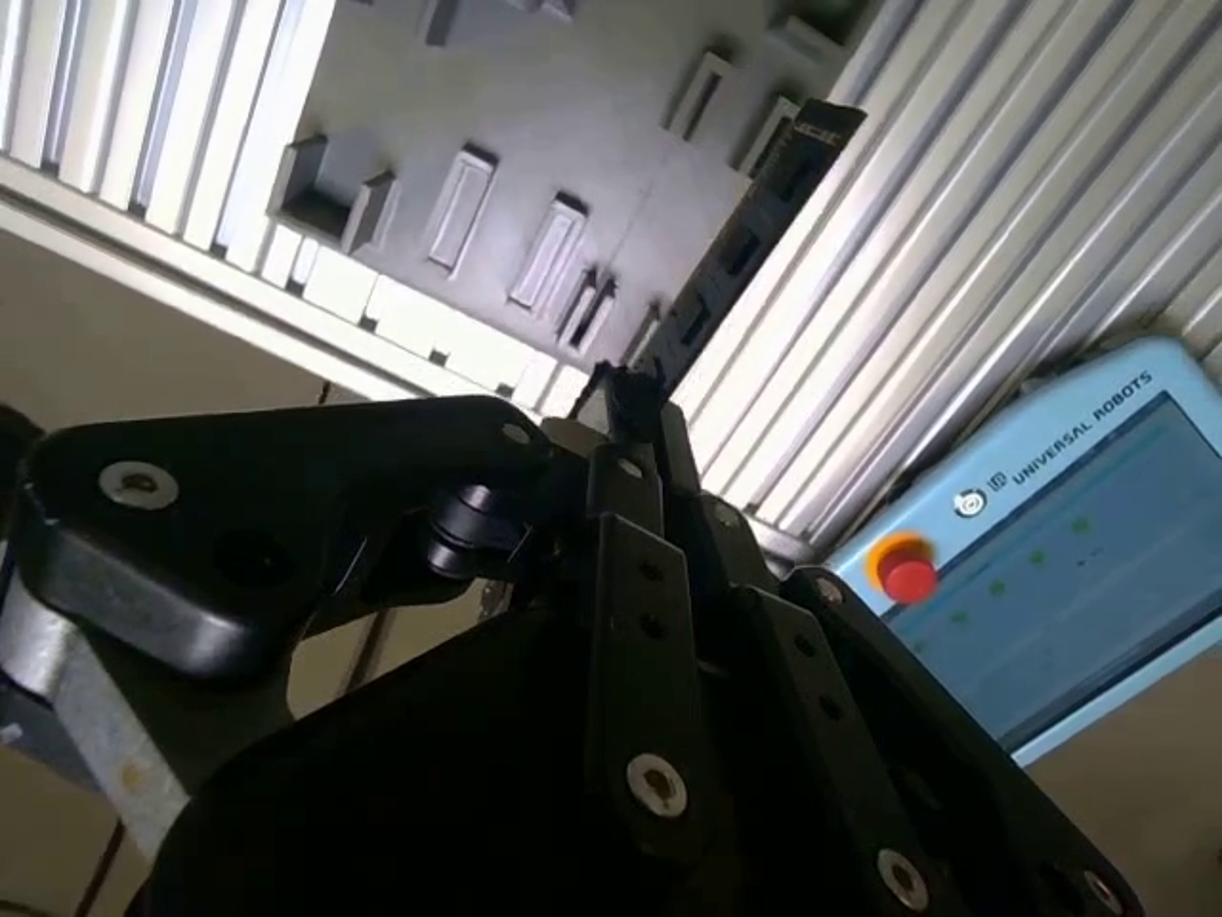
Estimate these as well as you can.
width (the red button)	27 millimetres
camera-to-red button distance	395 millimetres
